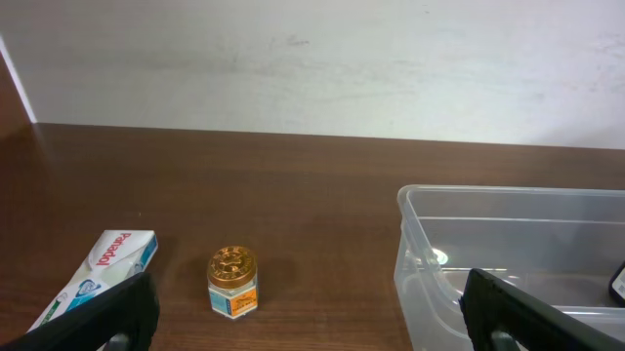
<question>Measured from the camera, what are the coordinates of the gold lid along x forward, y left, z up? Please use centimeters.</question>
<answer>(25.4, 6.7, -7.7)</answer>
